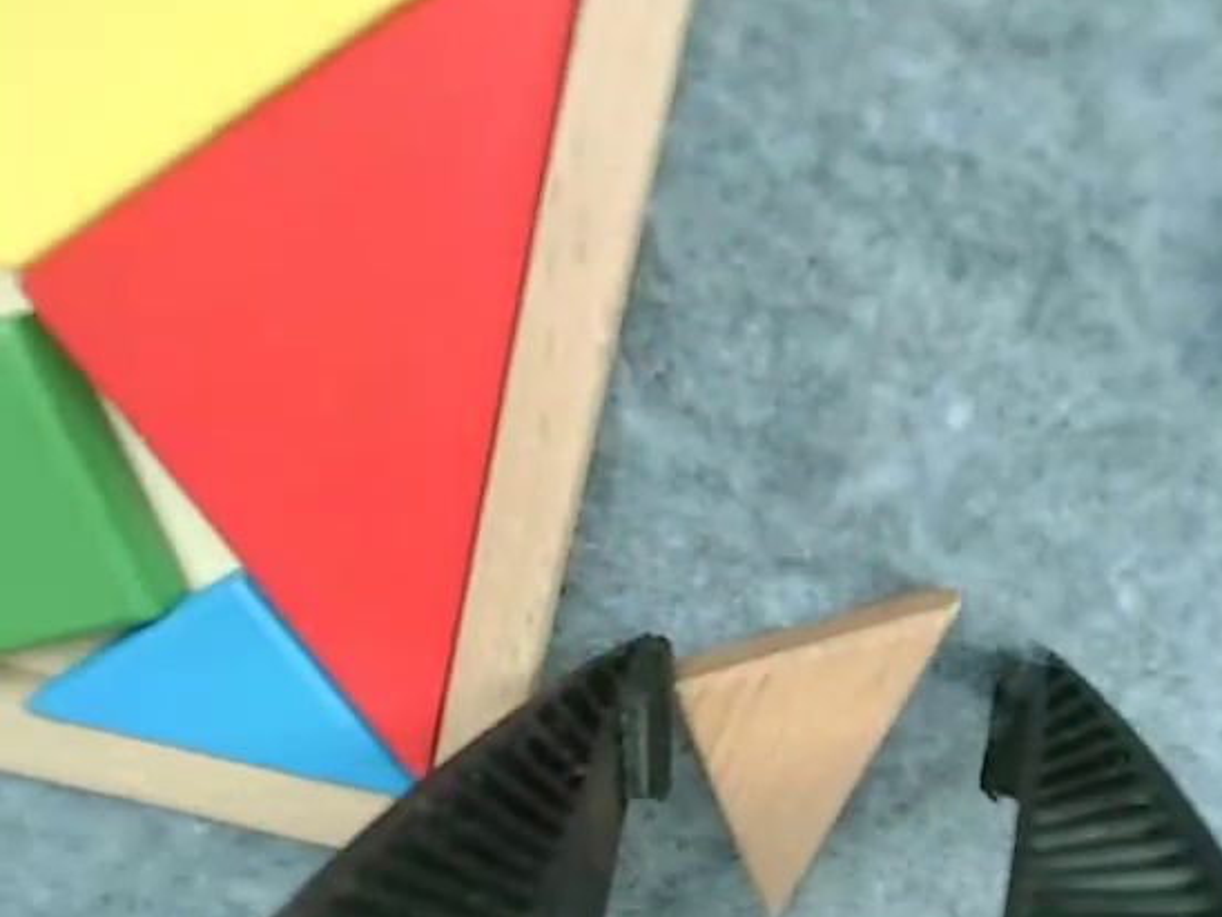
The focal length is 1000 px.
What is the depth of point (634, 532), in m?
0.119
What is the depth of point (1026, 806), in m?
0.092
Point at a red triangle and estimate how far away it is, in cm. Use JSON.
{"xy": [293, 309], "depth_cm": 10.2}
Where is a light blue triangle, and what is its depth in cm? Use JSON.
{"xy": [212, 679], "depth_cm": 11.6}
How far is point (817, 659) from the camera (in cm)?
11.6
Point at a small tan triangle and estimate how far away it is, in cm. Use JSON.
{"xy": [792, 710], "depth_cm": 11.8}
